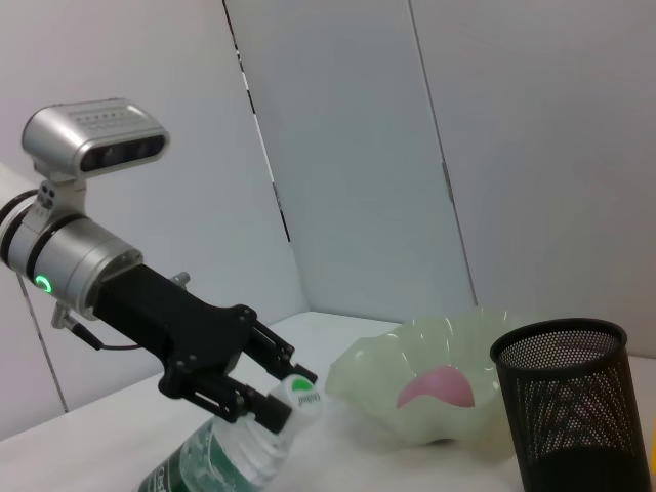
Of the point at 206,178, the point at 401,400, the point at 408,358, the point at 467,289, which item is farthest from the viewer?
the point at 206,178

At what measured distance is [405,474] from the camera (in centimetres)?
48.4

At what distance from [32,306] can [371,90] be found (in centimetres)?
53.8

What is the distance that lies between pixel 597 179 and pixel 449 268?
9.01 inches

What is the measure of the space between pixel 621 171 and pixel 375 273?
0.399m

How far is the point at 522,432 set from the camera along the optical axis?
390 mm

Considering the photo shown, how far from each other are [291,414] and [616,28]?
39.9 cm

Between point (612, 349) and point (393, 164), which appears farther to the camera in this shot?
point (393, 164)

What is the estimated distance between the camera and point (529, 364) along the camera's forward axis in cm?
43.2

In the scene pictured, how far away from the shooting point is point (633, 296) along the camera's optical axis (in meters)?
0.567

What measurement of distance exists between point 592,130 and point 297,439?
389 millimetres

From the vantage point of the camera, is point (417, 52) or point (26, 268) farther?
point (417, 52)

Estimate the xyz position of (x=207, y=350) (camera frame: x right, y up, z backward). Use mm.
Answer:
(-82, -66, -401)

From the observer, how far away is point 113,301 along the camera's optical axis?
16.35 inches

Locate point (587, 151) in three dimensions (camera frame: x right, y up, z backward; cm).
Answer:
(22.7, 8.6, -56.1)

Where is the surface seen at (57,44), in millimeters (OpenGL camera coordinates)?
(-382, 280, -865)

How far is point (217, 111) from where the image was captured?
3.258 feet

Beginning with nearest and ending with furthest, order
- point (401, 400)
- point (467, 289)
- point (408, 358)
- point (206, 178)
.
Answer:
1. point (401, 400)
2. point (408, 358)
3. point (467, 289)
4. point (206, 178)

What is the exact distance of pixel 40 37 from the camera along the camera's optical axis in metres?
0.853

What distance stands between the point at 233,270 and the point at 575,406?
710 mm

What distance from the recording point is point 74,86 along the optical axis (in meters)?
0.877

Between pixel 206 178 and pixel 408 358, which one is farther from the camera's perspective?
pixel 206 178

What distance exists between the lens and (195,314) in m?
0.419
